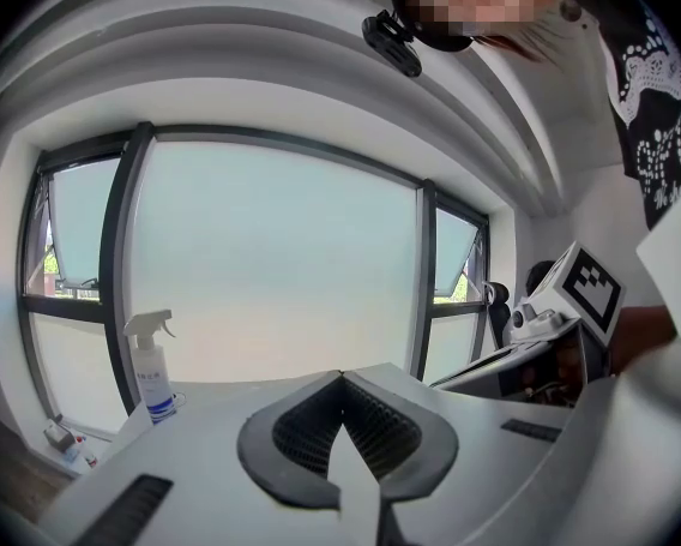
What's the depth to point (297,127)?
approximately 0.713 m

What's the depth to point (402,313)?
approximately 1.103 m

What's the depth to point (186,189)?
approximately 0.660 m

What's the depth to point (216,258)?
approximately 0.724 m

